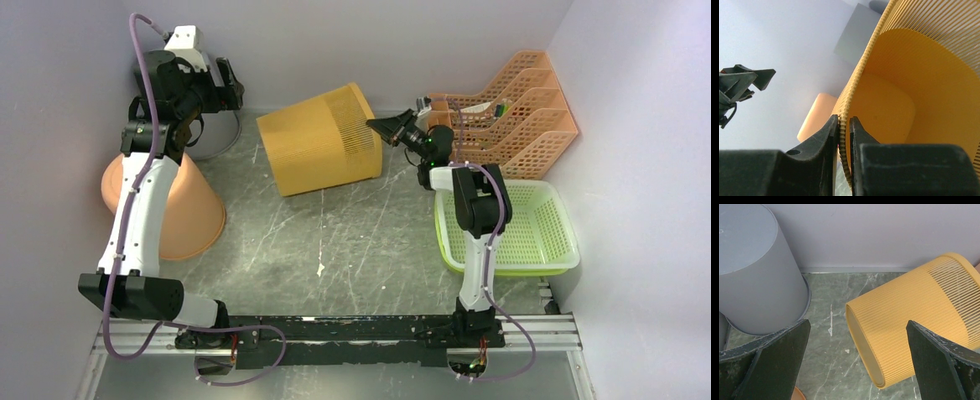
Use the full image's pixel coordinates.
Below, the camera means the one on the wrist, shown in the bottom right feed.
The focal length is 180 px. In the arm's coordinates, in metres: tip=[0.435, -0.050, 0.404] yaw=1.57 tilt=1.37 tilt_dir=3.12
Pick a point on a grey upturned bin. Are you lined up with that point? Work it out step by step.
Grey upturned bin: pixel (739, 267)
Spot straight below the gripper: (843, 373)
Error right in the picture ≈ -0.187 m
Error up in the picture ≈ 0.128 m
Picture right, in the arm's axes = (cos(yaw), sin(yaw)) = (cos(1.57), sin(1.57)) = (0.001, 1.000)
Picture up, in the arm's axes = (-sin(yaw), cos(yaw)) = (-1.000, 0.001)
Move = error right × picture right + error up × picture up = -0.187 × (0.001, 1.000) + 0.128 × (-1.000, 0.001) = (-0.128, -0.187) m
New position = tip + move = (0.435, -0.050) + (-0.128, -0.187) = (0.307, -0.237) m
Distance to move = √((-0.128)² + (-0.187)²) = 0.227 m
Lined up (within 0.02 m)? 0.227 ≥ 0.02, so no
